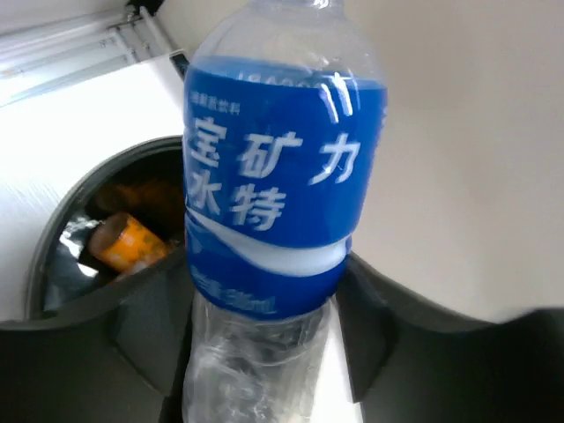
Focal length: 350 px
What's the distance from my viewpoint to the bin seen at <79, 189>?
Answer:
209mm
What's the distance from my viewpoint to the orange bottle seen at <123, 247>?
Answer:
415mm
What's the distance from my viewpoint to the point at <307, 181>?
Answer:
85mm
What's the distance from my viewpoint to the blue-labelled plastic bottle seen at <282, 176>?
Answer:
84mm
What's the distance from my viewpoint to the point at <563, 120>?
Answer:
366mm
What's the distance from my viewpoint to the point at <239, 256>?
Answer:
96mm
